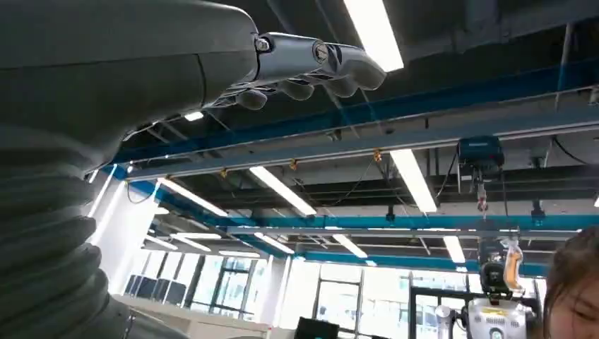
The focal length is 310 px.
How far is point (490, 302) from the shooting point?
173.1cm

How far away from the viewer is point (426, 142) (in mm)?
2668
